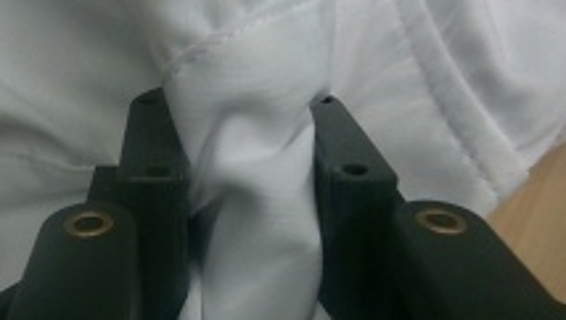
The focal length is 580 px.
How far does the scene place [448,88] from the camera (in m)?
0.137

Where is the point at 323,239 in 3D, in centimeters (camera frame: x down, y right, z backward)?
(1.1, 0.6, -8.5)

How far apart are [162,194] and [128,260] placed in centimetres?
1.4

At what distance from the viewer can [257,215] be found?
0.273 feet

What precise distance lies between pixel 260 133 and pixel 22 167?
0.064 m

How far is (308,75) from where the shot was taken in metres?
0.093

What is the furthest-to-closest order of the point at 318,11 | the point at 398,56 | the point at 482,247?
the point at 398,56
the point at 318,11
the point at 482,247

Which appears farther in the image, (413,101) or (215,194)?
(413,101)

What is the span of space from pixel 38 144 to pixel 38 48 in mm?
23

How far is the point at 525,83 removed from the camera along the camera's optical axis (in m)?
0.145

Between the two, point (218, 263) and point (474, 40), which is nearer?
point (218, 263)

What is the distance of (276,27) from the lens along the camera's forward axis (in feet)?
0.292

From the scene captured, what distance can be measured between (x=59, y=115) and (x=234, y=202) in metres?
0.049

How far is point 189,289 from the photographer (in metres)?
0.084

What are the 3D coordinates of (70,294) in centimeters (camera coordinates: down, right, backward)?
(1.5, -2.3, -5.9)

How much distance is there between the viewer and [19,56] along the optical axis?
0.104 metres

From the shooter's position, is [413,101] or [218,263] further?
[413,101]

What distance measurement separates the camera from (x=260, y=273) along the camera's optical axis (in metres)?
0.083

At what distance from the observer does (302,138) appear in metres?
0.091

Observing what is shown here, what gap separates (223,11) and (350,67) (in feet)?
0.168

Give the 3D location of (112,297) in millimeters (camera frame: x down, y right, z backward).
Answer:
(15, -18, -60)

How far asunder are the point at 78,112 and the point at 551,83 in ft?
0.375

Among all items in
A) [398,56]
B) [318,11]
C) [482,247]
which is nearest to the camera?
[482,247]
